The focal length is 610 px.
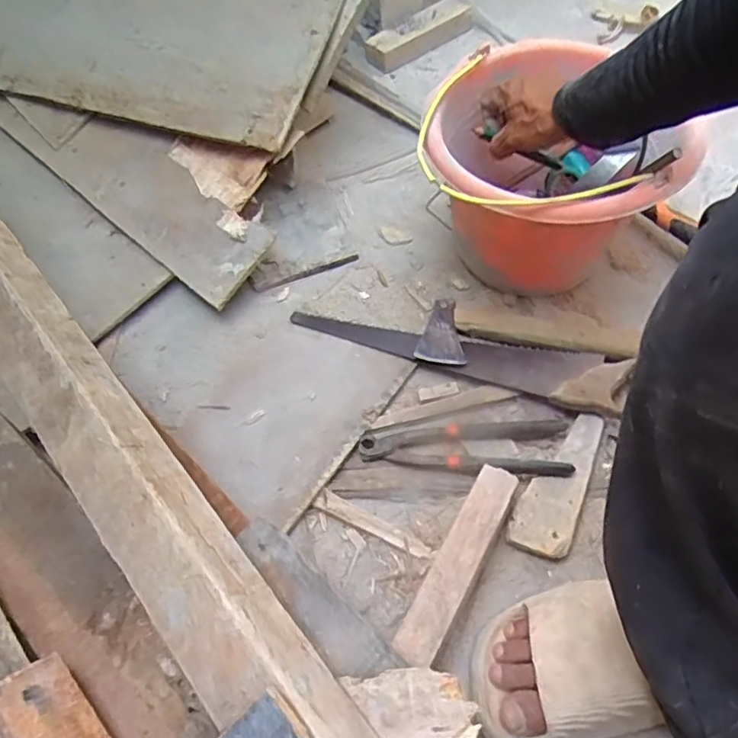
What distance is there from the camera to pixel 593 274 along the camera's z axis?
0.78 m

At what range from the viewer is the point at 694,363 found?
0.730ft

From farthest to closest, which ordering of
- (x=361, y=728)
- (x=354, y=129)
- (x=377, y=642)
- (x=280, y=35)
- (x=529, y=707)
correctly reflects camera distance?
(x=354, y=129) > (x=280, y=35) > (x=529, y=707) > (x=377, y=642) > (x=361, y=728)

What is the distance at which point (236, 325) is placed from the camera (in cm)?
78.3

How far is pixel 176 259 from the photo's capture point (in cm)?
80.5

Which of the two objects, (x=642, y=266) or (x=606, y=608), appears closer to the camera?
(x=606, y=608)

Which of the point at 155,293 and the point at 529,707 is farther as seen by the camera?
the point at 155,293

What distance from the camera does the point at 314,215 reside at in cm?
84.1

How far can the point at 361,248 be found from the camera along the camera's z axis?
32.11 inches

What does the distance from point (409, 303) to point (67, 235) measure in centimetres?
50.3

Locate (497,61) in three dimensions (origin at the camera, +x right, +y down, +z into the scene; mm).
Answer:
(145, -346, 684)

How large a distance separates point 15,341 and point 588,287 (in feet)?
2.10

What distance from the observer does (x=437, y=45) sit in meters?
1.03

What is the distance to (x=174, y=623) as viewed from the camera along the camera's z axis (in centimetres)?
40.3

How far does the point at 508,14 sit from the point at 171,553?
109.2cm

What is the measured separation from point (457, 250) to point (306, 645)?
0.57 m

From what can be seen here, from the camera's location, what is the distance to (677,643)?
40.1cm

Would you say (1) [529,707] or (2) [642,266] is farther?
(2) [642,266]

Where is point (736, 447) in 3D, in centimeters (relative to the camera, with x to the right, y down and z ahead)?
(14.0, 3.0, 23.1)

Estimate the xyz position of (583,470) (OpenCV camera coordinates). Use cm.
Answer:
(22.1, 10.5, 62.7)

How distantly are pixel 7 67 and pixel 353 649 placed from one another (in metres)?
1.13

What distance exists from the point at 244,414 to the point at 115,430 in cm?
24.1

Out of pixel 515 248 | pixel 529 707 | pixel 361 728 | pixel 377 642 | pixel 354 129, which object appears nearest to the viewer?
pixel 361 728
